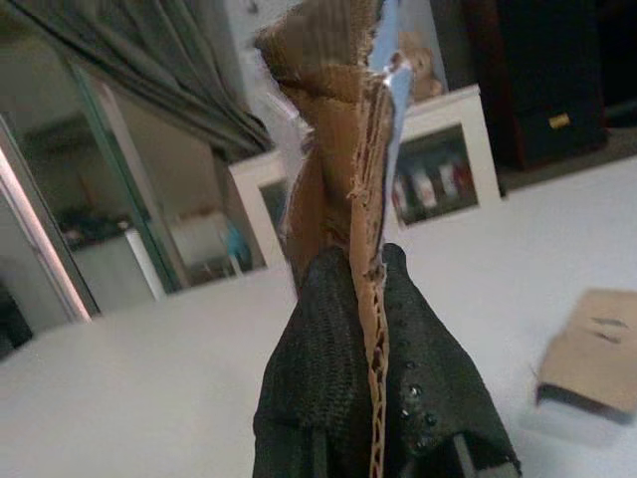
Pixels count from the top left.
What's the spatial distance between pixel x=413, y=186 and pixel x=457, y=129? In metres, please. Number only. -> 0.185
What's the spatial distance between pixel x=272, y=391 and pixel x=318, y=364? In metres, please. Number only. -> 0.009
What's the spatial distance between pixel x=298, y=358 and pixel x=316, y=309? In metres, please. Number only. -> 0.009
Estimate depth: pixel x=242, y=181. In metres, please. Number only. -> 1.097
